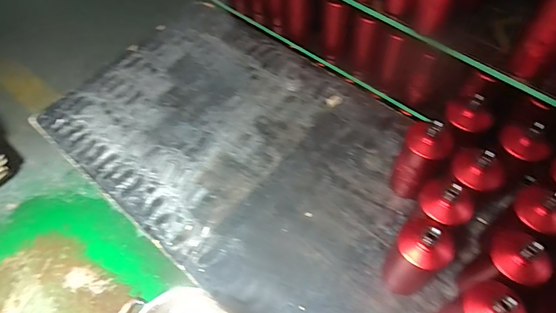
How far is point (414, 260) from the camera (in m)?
0.646
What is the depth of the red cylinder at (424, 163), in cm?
79.1
